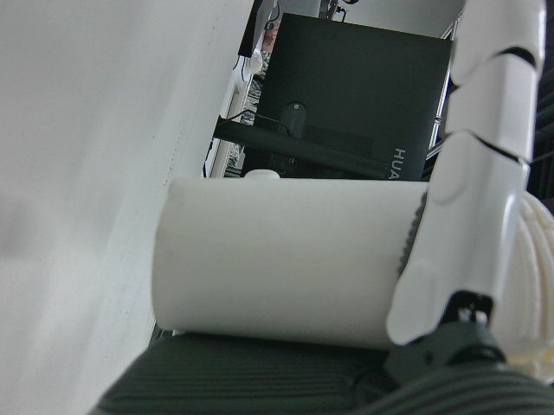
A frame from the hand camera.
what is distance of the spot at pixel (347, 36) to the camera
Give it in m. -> 0.726 meters
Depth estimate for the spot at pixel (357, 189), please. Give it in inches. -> 5.3 inches
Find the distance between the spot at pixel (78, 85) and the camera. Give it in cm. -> 19.2 centimeters
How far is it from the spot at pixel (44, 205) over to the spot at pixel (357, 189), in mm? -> 150 millimeters
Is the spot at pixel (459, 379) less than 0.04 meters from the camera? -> no
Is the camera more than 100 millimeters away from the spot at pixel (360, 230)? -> yes
